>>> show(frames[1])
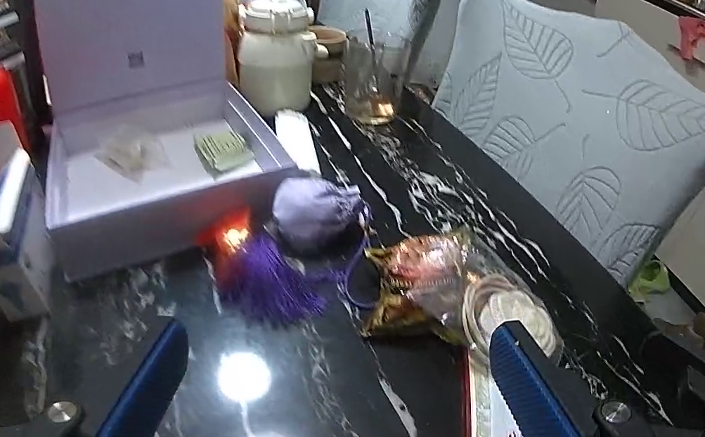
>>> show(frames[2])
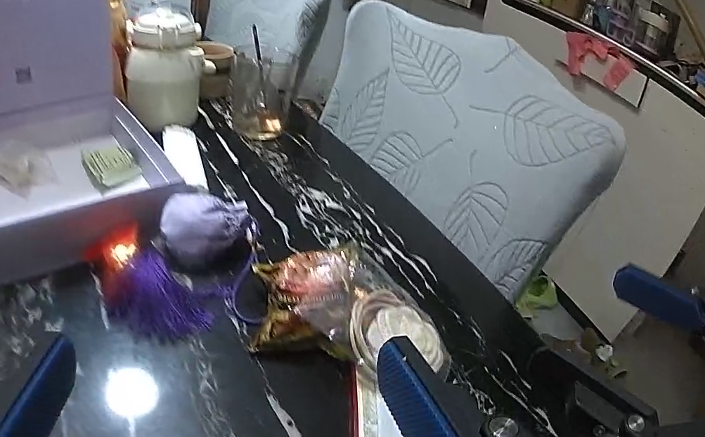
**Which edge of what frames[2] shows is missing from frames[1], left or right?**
right

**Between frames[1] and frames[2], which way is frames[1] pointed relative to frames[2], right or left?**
left

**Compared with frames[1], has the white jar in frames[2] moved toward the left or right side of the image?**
left

